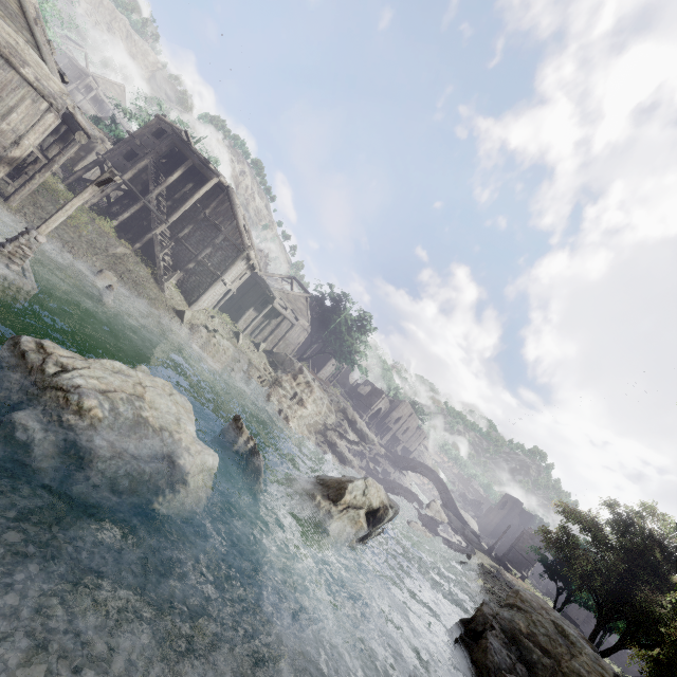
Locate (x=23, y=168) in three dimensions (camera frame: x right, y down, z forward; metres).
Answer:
(-16.78, -9.05, 18.05)

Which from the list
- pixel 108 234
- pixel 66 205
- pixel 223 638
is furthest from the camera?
pixel 108 234

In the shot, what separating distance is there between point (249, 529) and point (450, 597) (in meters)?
15.4

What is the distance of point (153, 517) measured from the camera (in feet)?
29.1

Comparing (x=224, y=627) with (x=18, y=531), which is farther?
(x=224, y=627)

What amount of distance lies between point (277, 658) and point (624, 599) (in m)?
25.8

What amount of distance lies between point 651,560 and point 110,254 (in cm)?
3772

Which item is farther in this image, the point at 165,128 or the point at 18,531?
the point at 165,128

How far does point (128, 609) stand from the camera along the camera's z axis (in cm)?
626

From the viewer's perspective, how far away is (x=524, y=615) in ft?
50.8

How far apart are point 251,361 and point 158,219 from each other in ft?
45.8

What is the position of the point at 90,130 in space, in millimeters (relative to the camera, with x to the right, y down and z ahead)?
(-12504, -10477, 17062)

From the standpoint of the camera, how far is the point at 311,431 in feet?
114

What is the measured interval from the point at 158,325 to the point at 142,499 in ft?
47.7

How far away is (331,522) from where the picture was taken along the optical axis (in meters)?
14.6

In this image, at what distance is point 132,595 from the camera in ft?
21.6

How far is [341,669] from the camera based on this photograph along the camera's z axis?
8.99 metres

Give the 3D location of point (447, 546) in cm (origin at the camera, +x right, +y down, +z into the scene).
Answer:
(1128, 2142, 3488)

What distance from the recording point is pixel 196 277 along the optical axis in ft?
89.6

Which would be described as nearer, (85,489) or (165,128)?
(85,489)

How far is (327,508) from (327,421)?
25131 mm

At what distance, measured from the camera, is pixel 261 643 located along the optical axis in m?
7.78

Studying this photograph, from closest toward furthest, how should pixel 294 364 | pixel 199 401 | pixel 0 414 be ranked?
pixel 0 414 < pixel 199 401 < pixel 294 364
